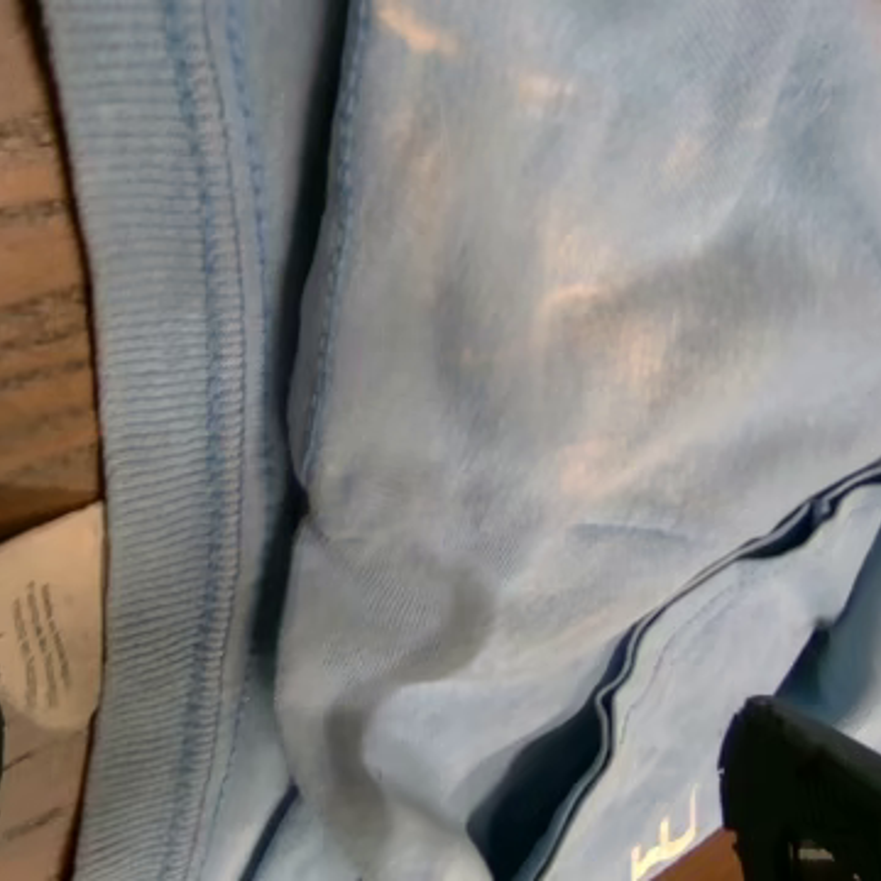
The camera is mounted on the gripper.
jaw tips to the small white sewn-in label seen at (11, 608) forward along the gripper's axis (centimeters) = 0.6
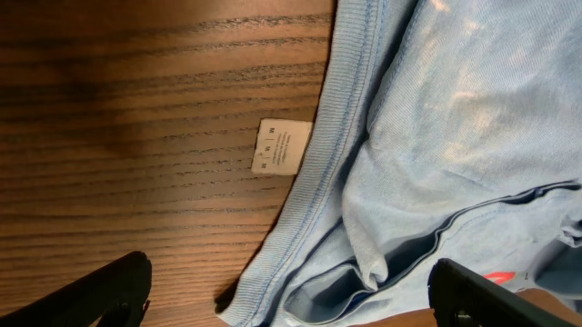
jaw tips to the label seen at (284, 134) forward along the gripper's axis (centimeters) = 5.2
